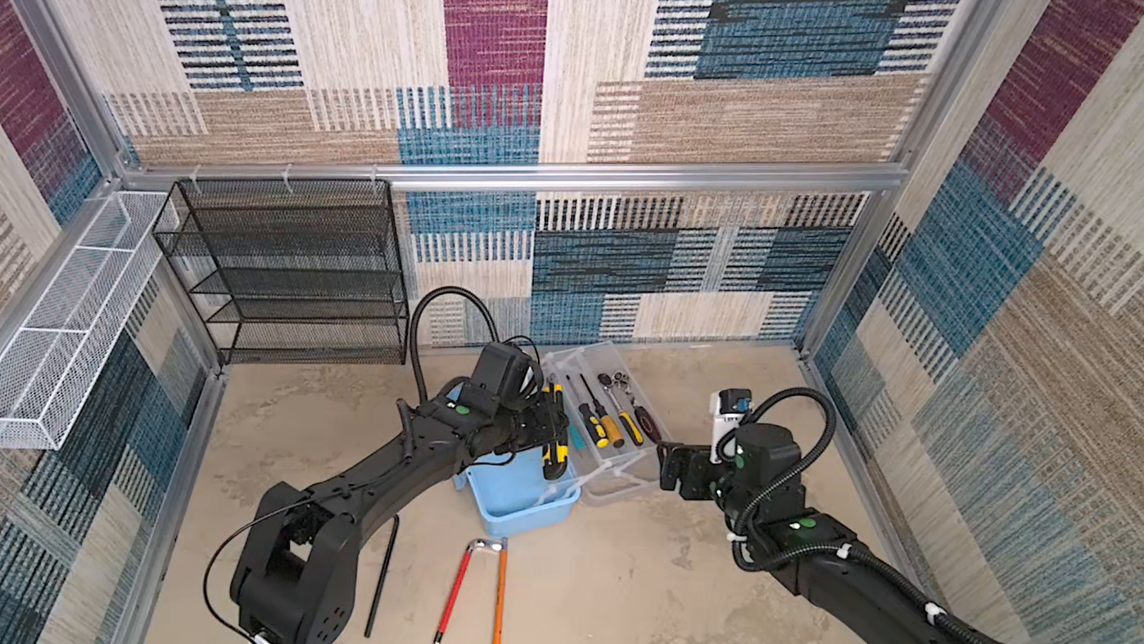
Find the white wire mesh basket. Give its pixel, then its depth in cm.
(31, 396), 71.8 cm
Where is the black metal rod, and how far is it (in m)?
(368, 626), 0.890 m
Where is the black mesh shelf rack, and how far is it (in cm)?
(278, 272), 112.5 cm
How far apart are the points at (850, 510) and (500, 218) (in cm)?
74.8
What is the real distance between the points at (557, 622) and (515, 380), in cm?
37.4
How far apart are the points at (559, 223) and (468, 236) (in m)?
0.16
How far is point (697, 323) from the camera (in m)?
1.25
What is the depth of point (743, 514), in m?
0.65
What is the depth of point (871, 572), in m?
0.55
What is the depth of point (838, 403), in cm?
118.5
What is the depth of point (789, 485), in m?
0.65
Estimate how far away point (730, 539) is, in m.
0.66
